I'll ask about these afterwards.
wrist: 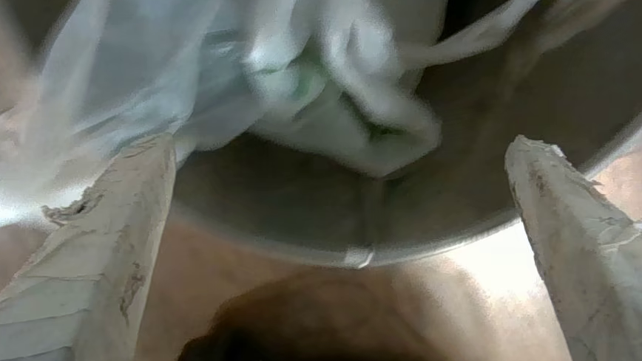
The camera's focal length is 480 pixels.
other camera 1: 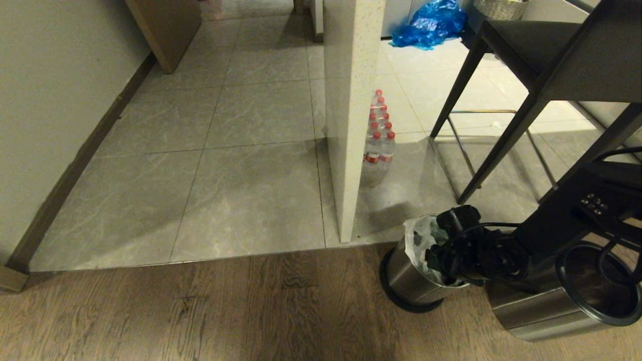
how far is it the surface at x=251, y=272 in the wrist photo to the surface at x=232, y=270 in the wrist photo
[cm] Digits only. 2.1
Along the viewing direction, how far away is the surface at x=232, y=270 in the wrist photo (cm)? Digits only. 53.8
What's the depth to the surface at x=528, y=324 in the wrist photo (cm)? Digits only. 56.3
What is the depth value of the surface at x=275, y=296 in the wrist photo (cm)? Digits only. 55.2
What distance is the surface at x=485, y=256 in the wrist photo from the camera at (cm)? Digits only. 52.1
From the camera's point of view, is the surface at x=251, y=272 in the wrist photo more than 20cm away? Yes
